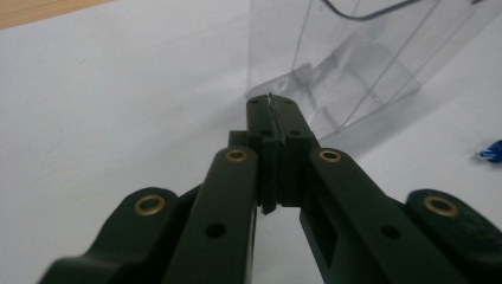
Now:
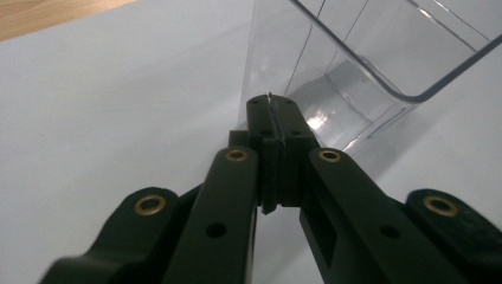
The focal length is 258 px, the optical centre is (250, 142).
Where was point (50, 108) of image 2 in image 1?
[204, 30]
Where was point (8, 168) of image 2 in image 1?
[182, 63]
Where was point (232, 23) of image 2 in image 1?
out of view
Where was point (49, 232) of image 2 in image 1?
[213, 103]
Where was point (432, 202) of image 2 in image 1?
on the gripper
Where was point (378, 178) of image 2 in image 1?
[460, 99]
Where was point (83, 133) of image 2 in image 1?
[228, 47]
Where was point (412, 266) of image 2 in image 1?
on the gripper
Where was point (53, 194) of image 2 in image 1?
[213, 82]
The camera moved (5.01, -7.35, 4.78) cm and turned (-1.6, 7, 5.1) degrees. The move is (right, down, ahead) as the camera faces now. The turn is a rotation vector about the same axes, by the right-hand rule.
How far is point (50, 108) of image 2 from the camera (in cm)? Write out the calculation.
Same point in image 1: (204, 30)
Lens distortion: small
Without the rotation = (204, 30) rotated by (1.6, -7, -5.1) degrees = (159, 24)
Parallax in x = 159 − 50 = 109 px
Pixels from centre = 159 − 250 = -91 px
Depth = (focal length × move right − pixels from centre × move ahead) ÷ parallax = (258 × 5.01 − (-91) × 4.78) ÷ 109 = (1292.58 − (-434.98)) ÷ 109 = 1727.56 ÷ 109 = 15.8 cm
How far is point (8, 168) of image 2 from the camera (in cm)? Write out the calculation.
Same point in image 1: (182, 63)
Lens distortion: small
Without the rotation = (182, 63) rotated by (1.6, -7, -5.1) degrees = (139, 60)
Parallax in x = 139 − 8 = 131 px
Pixels from centre = 139 − 250 = -111 px
Depth = (focal length × move right − pixels from centre × move ahead) ÷ parallax = (258 × 5.01 − (-111) × 4.78) ÷ 131 = (1292.58 − (-530.58)) ÷ 131 = 1823.16 ÷ 131 = 13.9 cm
